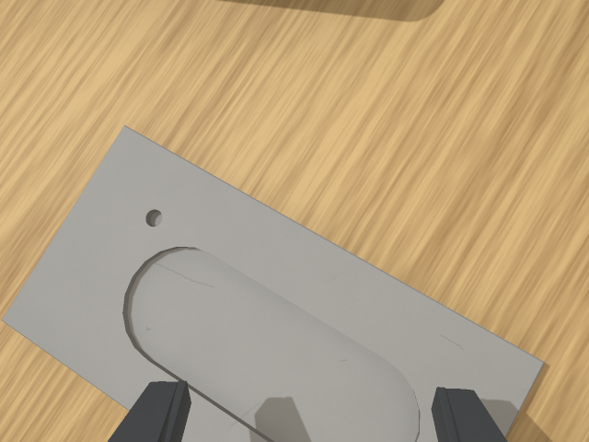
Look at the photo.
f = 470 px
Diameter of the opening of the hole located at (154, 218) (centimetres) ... 0.7
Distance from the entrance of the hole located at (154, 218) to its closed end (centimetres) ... 0.4
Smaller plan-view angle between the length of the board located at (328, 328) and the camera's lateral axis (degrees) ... 31
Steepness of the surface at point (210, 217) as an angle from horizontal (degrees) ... 0
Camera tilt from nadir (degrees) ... 13
